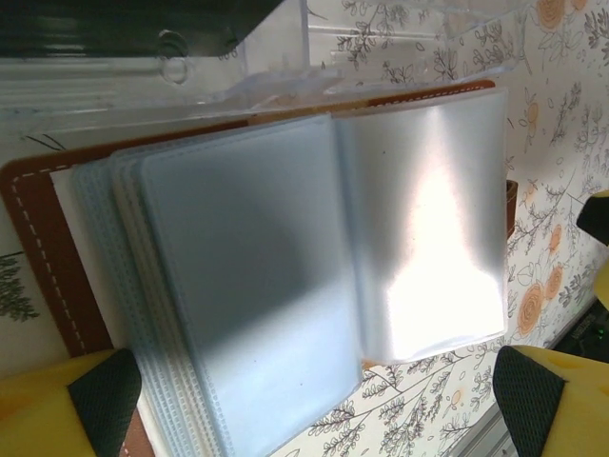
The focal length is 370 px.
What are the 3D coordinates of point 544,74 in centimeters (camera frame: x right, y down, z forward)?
(14.0, -9.1, 21.6)

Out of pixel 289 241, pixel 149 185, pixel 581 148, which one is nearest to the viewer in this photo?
pixel 149 185

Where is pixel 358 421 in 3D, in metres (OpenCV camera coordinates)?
(0.023, 0.086, 0.165)

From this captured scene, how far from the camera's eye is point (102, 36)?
77 millimetres

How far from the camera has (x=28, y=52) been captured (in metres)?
0.07

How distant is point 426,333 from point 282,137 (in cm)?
8.9

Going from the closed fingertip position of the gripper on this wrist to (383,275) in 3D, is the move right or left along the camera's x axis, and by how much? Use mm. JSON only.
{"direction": "right", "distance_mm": 24}

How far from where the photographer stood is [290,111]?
0.379ft

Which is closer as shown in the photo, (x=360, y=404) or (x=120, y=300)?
(x=120, y=300)

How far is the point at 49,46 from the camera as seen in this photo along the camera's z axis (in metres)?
0.08

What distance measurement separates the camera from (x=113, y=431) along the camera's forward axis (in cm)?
8.5

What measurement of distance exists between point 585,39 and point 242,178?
0.28m

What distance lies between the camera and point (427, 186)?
11.7cm

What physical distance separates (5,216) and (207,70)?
58 millimetres

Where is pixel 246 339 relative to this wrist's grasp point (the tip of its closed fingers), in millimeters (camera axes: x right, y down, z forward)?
(-18, -5, 6)

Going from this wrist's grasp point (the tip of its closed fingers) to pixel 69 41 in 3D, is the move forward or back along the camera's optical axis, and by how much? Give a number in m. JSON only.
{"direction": "back", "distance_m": 0.018}

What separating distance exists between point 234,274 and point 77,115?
2.01 inches

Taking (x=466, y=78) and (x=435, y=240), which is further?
(x=466, y=78)

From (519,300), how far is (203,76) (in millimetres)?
246

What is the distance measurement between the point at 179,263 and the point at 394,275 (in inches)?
2.82

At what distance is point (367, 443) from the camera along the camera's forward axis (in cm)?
17.2

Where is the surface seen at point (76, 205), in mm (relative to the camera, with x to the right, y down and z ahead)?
(-52, -5, 82)

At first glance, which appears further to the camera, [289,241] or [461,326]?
[461,326]

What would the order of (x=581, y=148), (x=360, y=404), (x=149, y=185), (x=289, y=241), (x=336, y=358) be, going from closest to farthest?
(x=149, y=185) → (x=289, y=241) → (x=336, y=358) → (x=360, y=404) → (x=581, y=148)

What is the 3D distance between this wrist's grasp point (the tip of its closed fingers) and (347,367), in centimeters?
3.9

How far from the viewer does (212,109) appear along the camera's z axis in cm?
10.1

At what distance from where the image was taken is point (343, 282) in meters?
0.12
